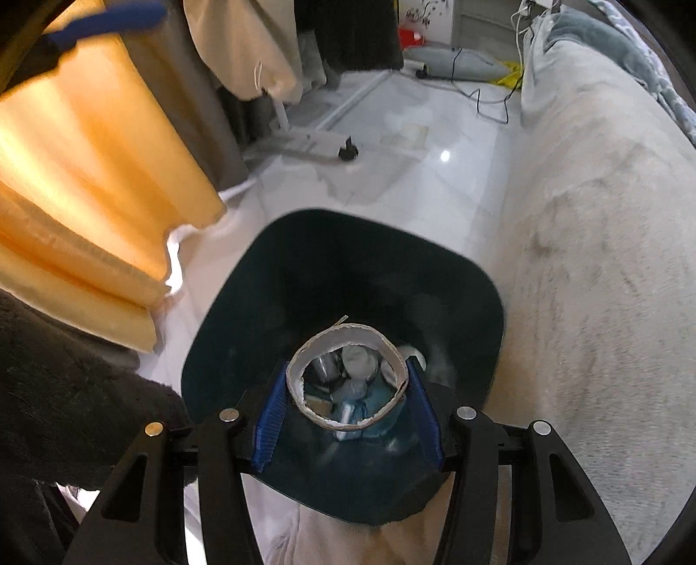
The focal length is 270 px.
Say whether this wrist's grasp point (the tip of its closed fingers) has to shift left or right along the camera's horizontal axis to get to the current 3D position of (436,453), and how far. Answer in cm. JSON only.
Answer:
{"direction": "right", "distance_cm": 2.5}

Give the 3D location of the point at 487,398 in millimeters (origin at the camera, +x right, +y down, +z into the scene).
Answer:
(90, 68, 144)

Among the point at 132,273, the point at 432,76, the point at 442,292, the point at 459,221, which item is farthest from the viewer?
the point at 432,76

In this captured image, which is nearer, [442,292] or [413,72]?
[442,292]

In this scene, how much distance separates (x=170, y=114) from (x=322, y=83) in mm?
422

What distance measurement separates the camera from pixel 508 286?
193 mm

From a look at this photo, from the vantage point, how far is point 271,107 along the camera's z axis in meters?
0.58

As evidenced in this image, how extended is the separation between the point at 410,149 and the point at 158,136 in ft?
2.00

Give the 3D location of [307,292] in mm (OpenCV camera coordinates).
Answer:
(-50, 1, 342)

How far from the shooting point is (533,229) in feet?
0.60

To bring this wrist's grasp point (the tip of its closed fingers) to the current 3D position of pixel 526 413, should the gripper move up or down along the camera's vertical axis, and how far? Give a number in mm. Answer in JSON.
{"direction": "down", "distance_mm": 22}

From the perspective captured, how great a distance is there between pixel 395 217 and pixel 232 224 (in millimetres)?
386

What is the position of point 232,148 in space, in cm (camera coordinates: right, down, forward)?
(-27.0, -33.9, 52.4)

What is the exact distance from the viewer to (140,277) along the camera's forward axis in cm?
43.5

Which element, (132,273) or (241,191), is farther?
(241,191)

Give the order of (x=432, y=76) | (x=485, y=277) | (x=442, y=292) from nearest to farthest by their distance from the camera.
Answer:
1. (x=485, y=277)
2. (x=442, y=292)
3. (x=432, y=76)

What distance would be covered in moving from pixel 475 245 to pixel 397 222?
176mm

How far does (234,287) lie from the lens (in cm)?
22.0

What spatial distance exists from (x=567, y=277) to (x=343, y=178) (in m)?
0.58

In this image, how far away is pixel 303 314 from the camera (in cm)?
38.0

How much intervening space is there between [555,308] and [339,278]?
25.0cm

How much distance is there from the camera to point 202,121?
0.41 meters

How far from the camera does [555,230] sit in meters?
0.15

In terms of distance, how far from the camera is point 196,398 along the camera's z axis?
0.19m

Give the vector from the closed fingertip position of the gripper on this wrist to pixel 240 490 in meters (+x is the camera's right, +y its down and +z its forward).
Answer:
(-0.027, 0.012, -0.081)

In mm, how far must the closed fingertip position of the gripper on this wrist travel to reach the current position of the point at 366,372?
293

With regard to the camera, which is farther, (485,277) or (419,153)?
(419,153)
